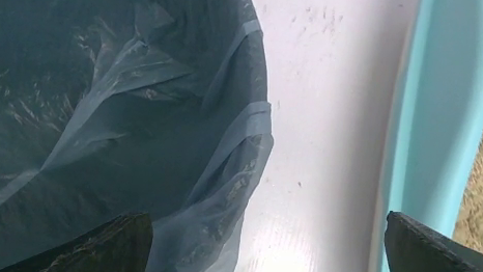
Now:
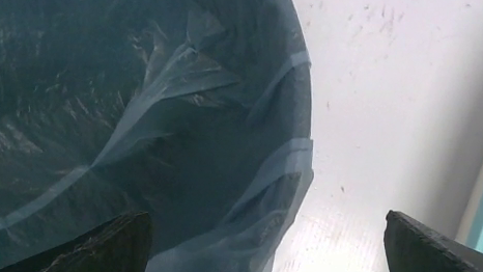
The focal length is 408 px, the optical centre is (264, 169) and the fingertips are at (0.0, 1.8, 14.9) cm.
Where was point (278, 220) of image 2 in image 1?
[243, 181]
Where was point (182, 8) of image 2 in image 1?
[130, 2]
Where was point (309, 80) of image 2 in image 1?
[263, 48]
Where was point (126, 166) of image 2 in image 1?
[79, 169]
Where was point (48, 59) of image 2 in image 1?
out of view
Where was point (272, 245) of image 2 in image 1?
[239, 207]
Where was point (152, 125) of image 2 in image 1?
[104, 124]
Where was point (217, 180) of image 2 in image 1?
[174, 174]
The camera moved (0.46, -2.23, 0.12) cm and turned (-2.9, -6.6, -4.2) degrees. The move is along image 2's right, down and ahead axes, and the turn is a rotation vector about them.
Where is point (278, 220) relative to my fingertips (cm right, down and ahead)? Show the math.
In image 1: (243, 181)
Lens distortion: small
Corrected for the turn = (243, 181) rotated by (2.9, 6.6, 4.2) degrees = (290, 160)
Shift in y = 160 - 220 = -60 px
Pixels from centre = 160 - 169 = -9 px
Depth = (focal length * move down - pixels from centre * move ahead) / shift = (408 * (-2.23) - (-9) * 0.12) / (-60) = (-909.84 - (-1.08)) / (-60) = -908.76 / (-60) = 15.1 cm
Right of the camera = (x - centre x) * depth / focal length = (278 - 264) * 15.1 / 408 = 0.5 cm
Down from the camera = (y - centre y) * depth / focal length = (220 - 169) * 15.1 / 408 = 1.9 cm
From the fingertips = (right, down, depth) - fingertips = (0.5, 1.9, 15.1) - (0.0, 1.8, 14.9) = (0.5, 0.1, 0.2) cm
If I closed now, would that point be between the fingertips? yes
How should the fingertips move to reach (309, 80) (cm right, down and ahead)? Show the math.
In image 1: (263, 48)
Lens distortion: small
Corrected for the turn = (263, 48) rotated by (2.9, 6.6, 4.2) degrees = (320, 26)
Shift in y = 26 - 80 = -54 px
Pixels from centre = 26 - 169 = -143 px
Depth = (focal length * move down - pixels from centre * move ahead) / shift = (408 * (-2.23) - (-143) * 0.12) / (-54) = (-909.84 - (-17.16)) / (-54) = -892.68 / (-54) = 16.5 cm
Right of the camera = (x - centre x) * depth / focal length = (309 - 264) * 16.5 / 408 = 1.8 cm
Down from the camera = (y - centre y) * depth / focal length = (80 - 169) * 16.5 / 408 = -3.6 cm
From the fingertips = (right, down, depth) - fingertips = (1.8, -3.6, 16.5) - (0.0, 1.8, 14.9) = (1.8, -5.4, 1.6) cm
If I closed now, would that point be between the fingertips? no
